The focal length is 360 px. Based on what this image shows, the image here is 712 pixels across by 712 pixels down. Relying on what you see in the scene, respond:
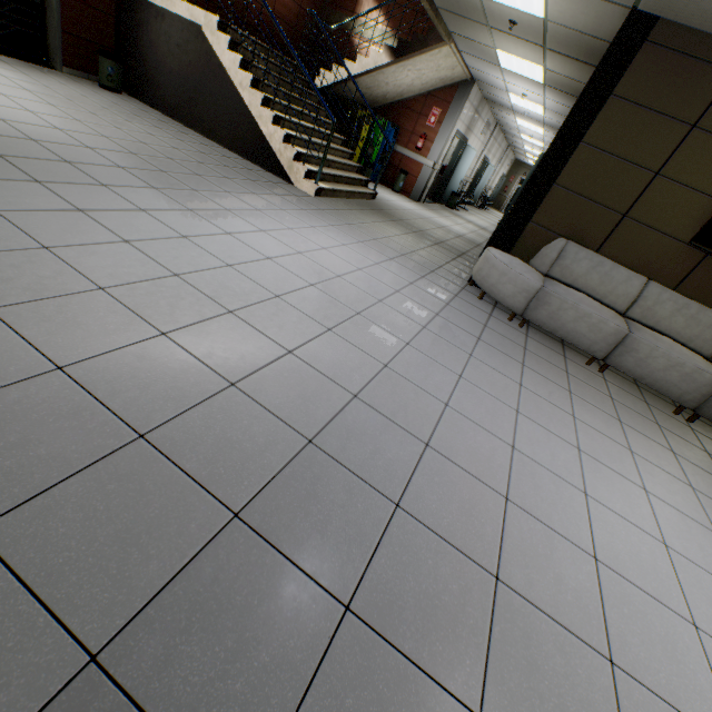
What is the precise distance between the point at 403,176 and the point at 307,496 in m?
11.2

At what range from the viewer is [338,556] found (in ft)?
4.36

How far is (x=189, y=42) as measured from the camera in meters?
6.22

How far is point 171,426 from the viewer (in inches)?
59.0

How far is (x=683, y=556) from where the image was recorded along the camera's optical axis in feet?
6.93

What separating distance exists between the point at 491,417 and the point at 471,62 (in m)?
9.28

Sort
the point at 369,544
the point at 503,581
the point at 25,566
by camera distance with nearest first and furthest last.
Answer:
1. the point at 25,566
2. the point at 369,544
3. the point at 503,581

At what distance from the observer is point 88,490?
46.8 inches

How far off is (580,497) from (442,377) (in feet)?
3.75

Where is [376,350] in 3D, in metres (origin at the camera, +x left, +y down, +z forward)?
(-0.15, -0.04, 2.68)

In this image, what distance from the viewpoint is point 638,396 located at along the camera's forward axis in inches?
165

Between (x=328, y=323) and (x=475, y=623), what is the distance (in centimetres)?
199

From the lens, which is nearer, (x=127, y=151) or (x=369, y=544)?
(x=369, y=544)

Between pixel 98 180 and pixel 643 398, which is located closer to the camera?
pixel 98 180

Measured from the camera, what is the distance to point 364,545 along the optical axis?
1402 millimetres

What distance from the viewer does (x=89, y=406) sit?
4.68 feet

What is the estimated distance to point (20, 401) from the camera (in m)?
1.34

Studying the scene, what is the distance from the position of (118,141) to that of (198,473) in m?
4.88

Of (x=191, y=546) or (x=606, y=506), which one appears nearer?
(x=191, y=546)

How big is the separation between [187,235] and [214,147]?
14.0 ft

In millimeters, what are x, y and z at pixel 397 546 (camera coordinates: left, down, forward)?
(-170, 779, 1453)

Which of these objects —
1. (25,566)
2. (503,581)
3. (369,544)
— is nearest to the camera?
(25,566)

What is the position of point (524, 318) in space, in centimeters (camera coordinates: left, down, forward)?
(-213, -47, 450)
